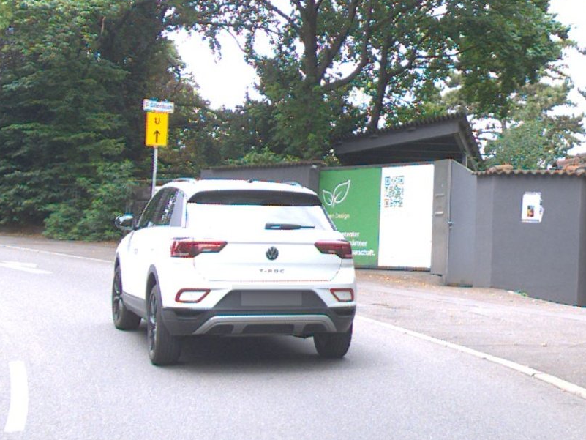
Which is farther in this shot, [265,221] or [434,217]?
[434,217]

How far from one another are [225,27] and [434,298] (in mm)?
23848

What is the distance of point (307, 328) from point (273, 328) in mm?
275

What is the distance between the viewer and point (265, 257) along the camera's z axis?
9.60 meters

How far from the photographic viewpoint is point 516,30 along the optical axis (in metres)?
24.9

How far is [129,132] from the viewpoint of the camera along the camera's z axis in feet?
112

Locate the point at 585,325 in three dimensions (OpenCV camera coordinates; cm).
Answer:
(355, 124, 1412)

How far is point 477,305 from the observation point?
53.4 feet

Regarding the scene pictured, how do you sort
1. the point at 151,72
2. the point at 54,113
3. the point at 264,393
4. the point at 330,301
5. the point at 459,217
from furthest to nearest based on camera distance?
the point at 151,72 → the point at 54,113 → the point at 459,217 → the point at 330,301 → the point at 264,393

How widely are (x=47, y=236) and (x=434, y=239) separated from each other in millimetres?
12753

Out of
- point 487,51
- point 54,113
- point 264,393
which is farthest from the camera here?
point 54,113

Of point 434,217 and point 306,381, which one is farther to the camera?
point 434,217

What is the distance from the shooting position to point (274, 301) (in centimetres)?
965

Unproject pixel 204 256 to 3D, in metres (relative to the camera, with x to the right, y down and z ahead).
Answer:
(-0.69, 0.28, 9.59)

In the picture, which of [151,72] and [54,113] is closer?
[54,113]

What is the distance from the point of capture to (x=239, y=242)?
954 cm

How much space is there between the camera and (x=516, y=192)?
1931cm

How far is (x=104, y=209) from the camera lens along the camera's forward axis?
30.8 metres

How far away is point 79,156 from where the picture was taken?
103 ft

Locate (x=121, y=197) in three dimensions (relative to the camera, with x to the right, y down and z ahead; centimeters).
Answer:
(-421, -55, 3012)

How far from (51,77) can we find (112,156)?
8.44 feet

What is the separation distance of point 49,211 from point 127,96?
7238 millimetres

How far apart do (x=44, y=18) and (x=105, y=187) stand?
4188mm
